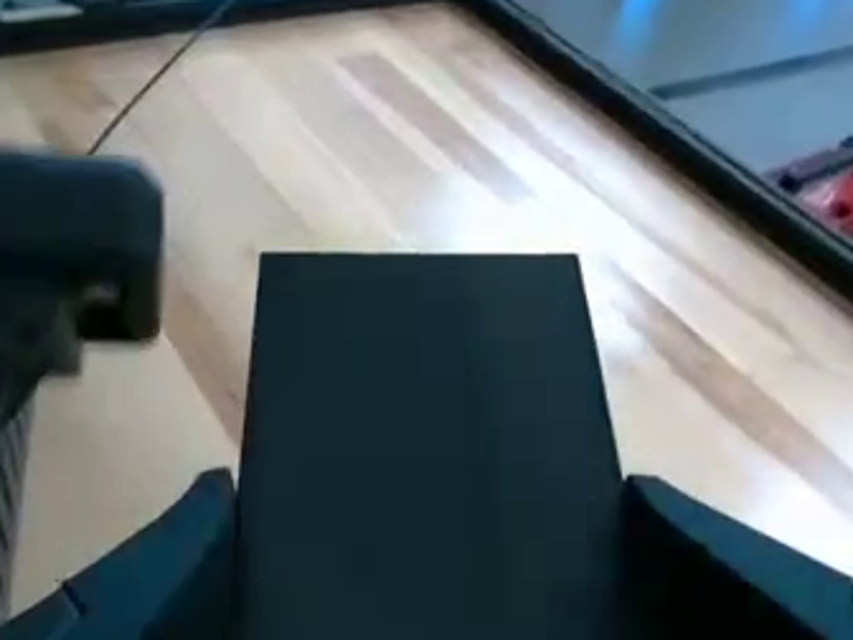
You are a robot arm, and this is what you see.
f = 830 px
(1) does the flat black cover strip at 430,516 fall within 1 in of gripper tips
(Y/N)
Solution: Y
